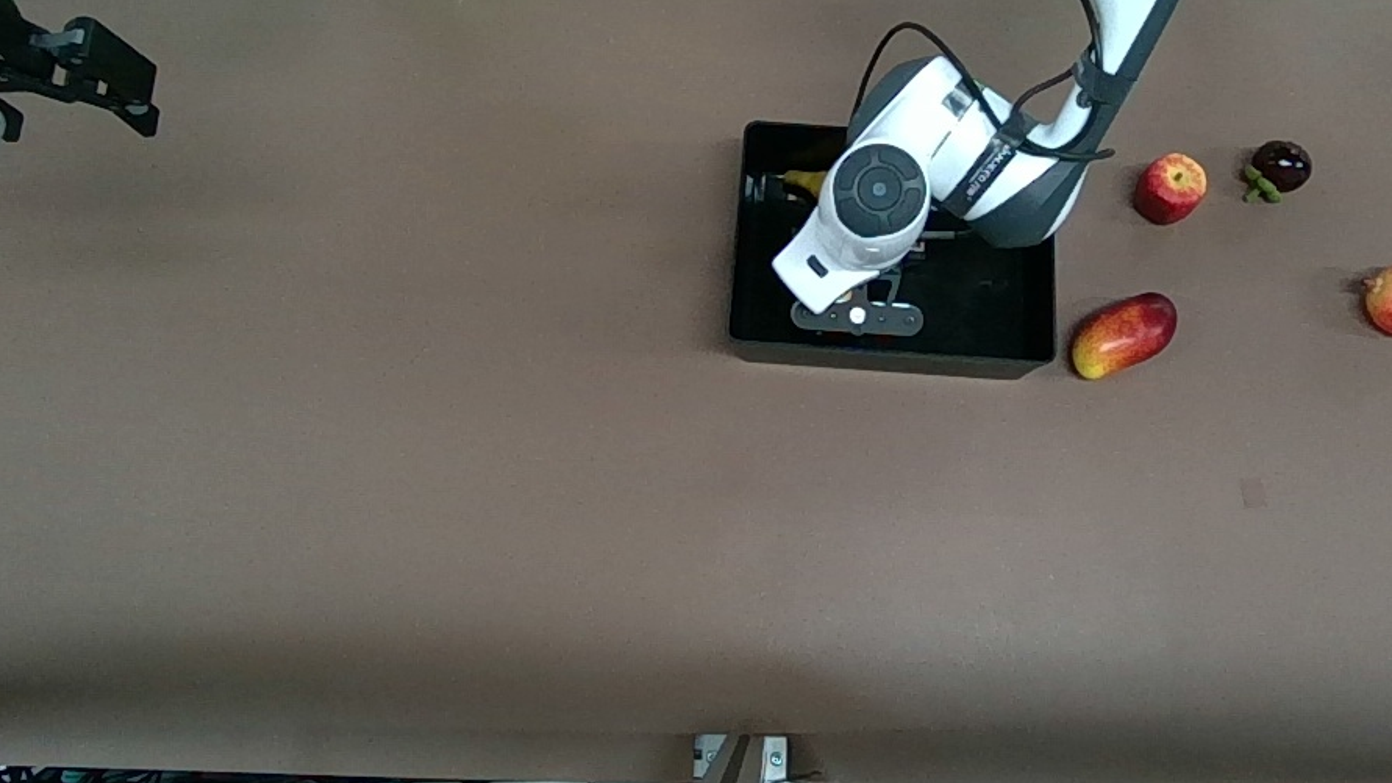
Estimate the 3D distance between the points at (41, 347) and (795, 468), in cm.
81.9
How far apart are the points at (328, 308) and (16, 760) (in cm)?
50.6
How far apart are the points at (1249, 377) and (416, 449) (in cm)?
88.1
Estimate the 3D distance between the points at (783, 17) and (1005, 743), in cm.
82.4
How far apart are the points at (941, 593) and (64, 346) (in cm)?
96.2
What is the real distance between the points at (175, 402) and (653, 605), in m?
0.551
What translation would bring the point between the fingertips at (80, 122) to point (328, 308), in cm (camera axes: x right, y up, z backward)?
-1.4, -13.0, -42.5
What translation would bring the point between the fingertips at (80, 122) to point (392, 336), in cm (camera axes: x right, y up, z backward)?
5.9, -16.0, -41.6
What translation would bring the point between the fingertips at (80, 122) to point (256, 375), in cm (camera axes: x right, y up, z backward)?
-7.9, -20.1, -39.9
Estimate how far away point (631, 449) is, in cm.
105.8
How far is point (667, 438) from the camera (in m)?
1.064
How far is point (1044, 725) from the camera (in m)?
0.975
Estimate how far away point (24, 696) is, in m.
0.979
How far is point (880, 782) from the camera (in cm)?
94.6
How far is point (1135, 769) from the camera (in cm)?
96.1
